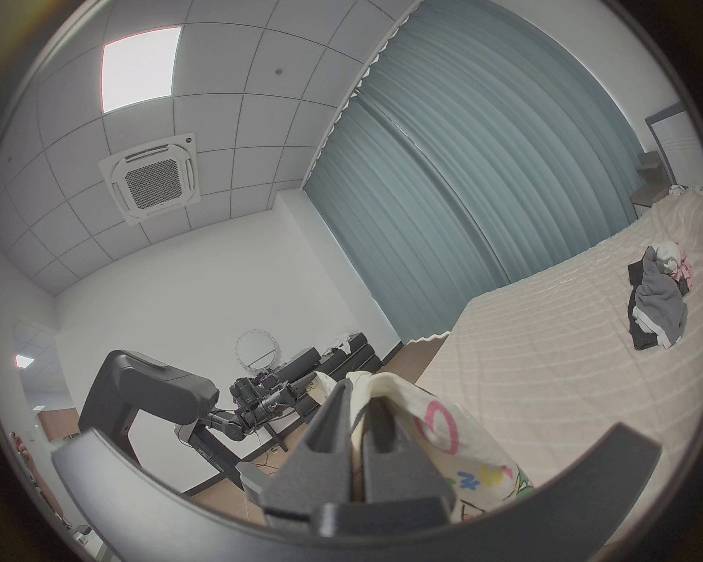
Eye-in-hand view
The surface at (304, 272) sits 107 in from the camera.
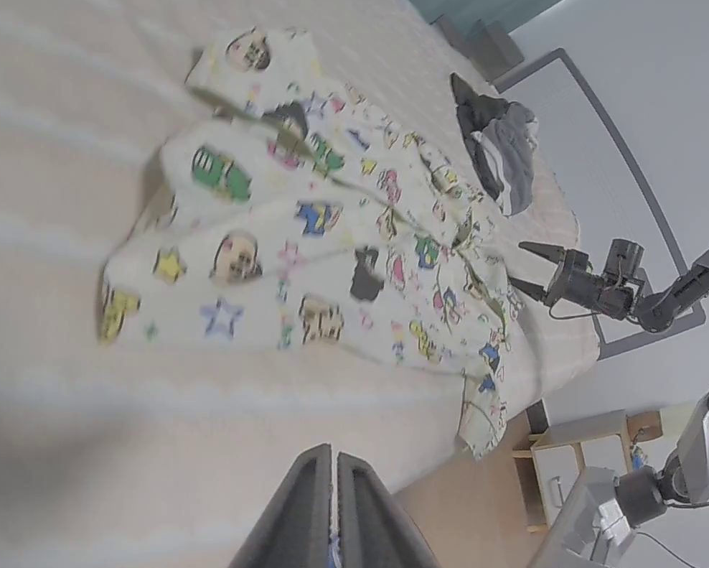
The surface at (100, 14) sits 9 in from the camera.
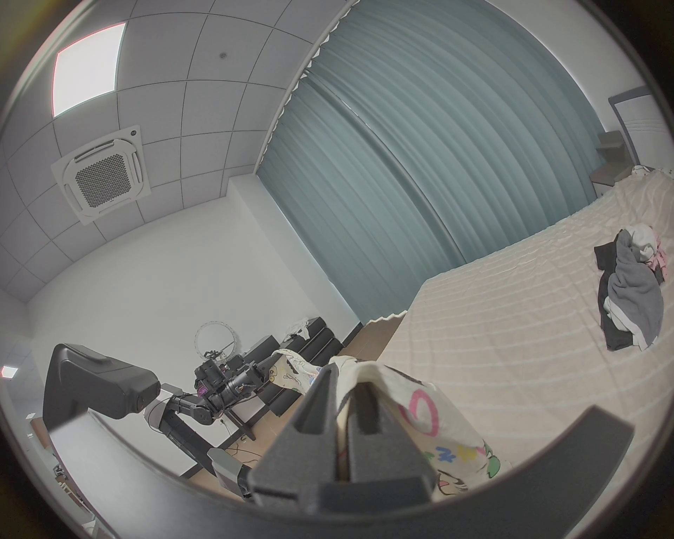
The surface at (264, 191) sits 101 in from the camera.
